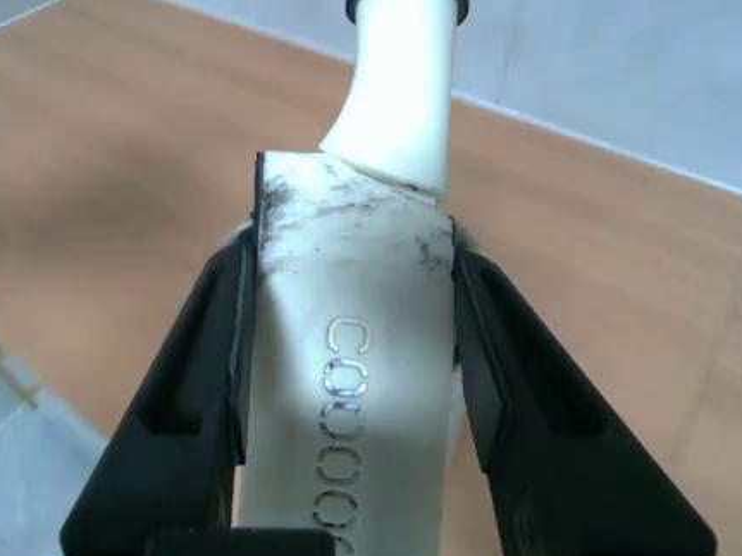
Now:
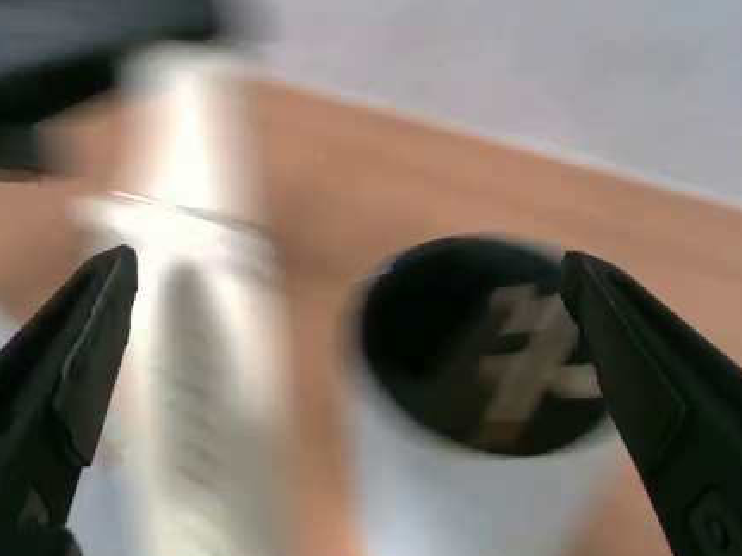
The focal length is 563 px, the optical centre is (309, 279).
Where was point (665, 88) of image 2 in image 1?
[598, 36]
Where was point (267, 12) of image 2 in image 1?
out of view
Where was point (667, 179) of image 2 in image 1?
[595, 130]
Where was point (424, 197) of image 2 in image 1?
hidden
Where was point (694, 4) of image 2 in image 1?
out of view
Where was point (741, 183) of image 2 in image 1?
[662, 137]
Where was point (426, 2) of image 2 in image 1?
out of view
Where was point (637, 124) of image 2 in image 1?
[570, 72]
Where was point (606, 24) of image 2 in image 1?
out of view
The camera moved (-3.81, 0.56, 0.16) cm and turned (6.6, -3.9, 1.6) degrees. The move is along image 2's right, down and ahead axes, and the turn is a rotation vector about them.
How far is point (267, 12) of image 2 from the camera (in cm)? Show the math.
In image 1: out of view, so can't triangulate
Depth ≈ 85.4 cm
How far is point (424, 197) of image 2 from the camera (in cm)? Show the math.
In image 1: hidden, so can't triangulate
Depth ≈ 71.8 cm
